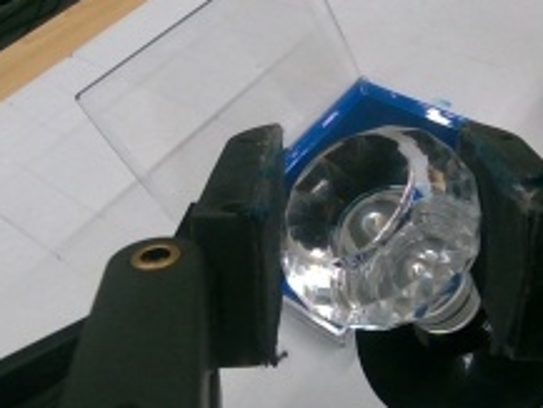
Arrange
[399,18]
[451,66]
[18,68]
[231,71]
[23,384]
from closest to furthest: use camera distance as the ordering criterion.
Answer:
[23,384], [231,71], [451,66], [399,18], [18,68]

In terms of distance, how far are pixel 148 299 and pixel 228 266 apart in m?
0.015

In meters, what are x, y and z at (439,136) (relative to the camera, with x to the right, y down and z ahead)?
(0.088, -0.036, 0.277)

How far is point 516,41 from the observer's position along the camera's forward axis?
0.330 m

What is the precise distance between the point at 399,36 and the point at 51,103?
0.239m

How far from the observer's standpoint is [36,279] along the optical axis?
293mm

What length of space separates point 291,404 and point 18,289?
6.17 inches

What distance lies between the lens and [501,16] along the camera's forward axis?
0.350 meters

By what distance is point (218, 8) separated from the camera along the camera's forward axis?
0.843 ft

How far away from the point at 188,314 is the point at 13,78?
17.41 inches

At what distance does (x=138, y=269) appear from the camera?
7.8cm

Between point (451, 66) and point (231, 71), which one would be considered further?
point (451, 66)

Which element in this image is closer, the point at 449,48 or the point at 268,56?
the point at 268,56

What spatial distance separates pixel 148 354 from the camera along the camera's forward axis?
6.2cm

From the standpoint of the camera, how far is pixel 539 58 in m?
0.316

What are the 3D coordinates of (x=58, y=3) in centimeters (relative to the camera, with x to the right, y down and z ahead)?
(-67.7, -64.8, 185.5)

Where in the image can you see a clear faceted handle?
[381,234]

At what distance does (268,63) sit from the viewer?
0.936ft
